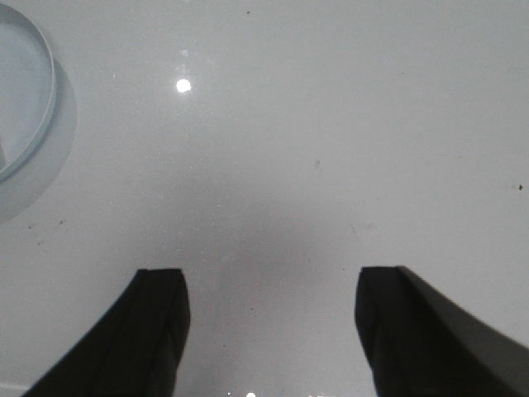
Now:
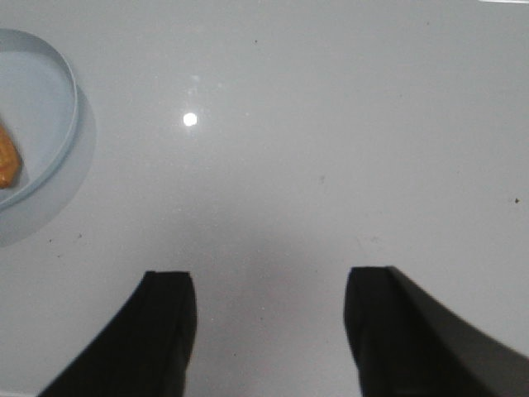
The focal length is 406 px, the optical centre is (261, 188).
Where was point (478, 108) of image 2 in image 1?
[482, 88]
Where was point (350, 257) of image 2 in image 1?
[345, 246]
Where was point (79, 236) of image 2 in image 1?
[61, 222]
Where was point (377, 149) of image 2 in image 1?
[376, 131]
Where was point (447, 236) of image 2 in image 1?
[446, 225]
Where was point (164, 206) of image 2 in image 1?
[150, 191]
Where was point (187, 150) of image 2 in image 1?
[174, 131]
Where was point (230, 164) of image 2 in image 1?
[220, 146]
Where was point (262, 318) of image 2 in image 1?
[254, 309]
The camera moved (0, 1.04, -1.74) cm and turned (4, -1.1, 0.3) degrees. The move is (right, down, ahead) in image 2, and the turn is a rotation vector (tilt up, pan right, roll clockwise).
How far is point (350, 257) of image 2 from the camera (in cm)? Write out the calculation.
Match in image 1: (345, 246)
Lens distortion: small
Corrected for the turn = (345, 246) rotated by (-4, 1.1, -0.3) degrees = (355, 275)
Shift in y = 275 - 257 = 18 px
Pixels from centre = 275 - 188 = 87 px
Depth = (focal length * move down - pixels from centre * move ahead) / shift = (406 * 1.04 - 87 * (-1.74)) / 18 = (422.24 - (-151.38)) / 18 = 573.62 / 18 = 31.9 cm
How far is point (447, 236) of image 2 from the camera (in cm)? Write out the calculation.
Match in image 1: (446, 225)
Lens distortion: small
Corrected for the turn = (446, 225) rotated by (-4, 1.1, -0.3) degrees = (457, 253)
Shift in y = 253 - 236 = 17 px
Pixels from centre = 253 - 188 = 65 px
Depth = (focal length * move down - pixels from centre * move ahead) / shift = (406 * 1.04 - 65 * (-1.74)) / 17 = (422.24 - (-113.1)) / 17 = 535.34 / 17 = 31.5 cm
